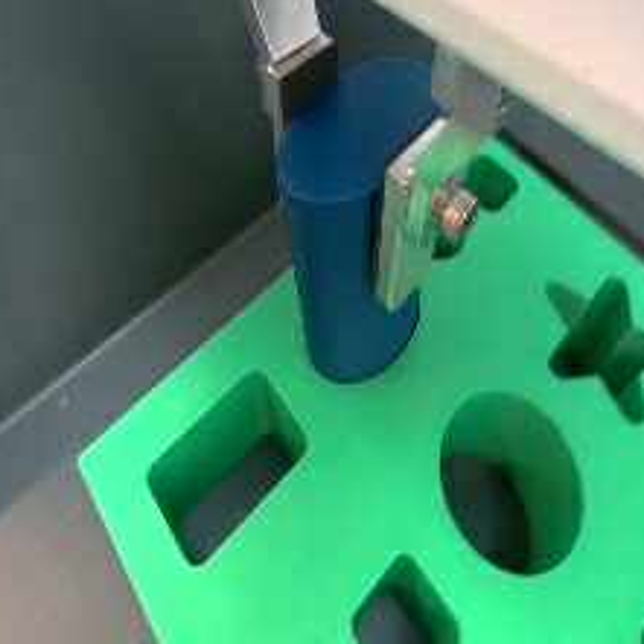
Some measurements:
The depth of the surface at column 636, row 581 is 15.2 centimeters.
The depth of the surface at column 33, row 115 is 19.1 centimeters.
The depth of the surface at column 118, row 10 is 19.8 centimeters.
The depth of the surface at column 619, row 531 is 15.9 centimeters.
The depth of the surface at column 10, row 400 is 22.8 centimeters.
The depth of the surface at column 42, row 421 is 22.9 centimeters.
